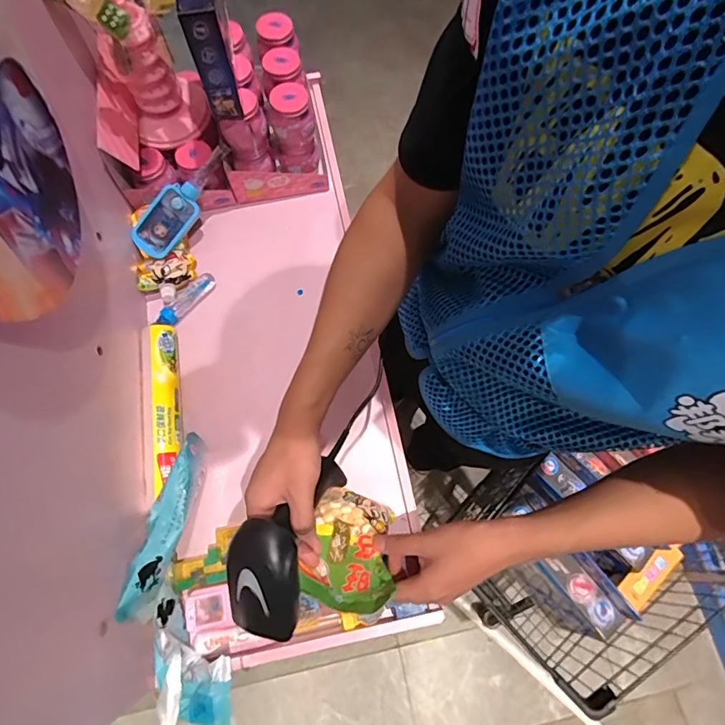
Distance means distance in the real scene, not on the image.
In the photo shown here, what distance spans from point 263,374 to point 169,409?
0.137m

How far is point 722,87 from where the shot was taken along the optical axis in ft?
0.639

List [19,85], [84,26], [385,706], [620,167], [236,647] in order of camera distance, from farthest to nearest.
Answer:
[385,706]
[84,26]
[236,647]
[19,85]
[620,167]

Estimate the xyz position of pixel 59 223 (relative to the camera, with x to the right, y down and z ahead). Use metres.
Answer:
(-0.278, -0.127, 0.414)

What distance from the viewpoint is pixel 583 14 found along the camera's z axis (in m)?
0.216

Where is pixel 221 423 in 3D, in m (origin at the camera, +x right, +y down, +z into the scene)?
(-0.196, 0.085, 0.627)

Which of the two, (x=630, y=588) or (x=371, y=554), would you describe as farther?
(x=630, y=588)

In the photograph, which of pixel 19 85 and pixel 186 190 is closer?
pixel 19 85

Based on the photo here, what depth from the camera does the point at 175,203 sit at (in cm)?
67.2

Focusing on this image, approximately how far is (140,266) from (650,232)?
0.667m

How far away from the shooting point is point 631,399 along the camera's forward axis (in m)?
0.282

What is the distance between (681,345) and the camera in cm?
24.7

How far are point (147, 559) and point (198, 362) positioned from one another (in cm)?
27.1

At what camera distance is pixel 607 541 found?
0.419 metres

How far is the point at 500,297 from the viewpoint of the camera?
0.377 metres

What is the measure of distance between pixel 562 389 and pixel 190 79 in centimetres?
73.5

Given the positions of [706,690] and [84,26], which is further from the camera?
[706,690]

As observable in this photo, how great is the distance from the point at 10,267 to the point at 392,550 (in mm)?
421

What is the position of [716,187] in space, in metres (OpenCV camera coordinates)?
(0.165, -0.081, 0.210)

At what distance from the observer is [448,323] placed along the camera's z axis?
41.5cm

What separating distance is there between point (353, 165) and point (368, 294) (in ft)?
5.579

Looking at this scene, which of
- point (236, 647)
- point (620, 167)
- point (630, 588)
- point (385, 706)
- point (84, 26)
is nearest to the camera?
point (620, 167)

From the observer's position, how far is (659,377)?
26.2 cm
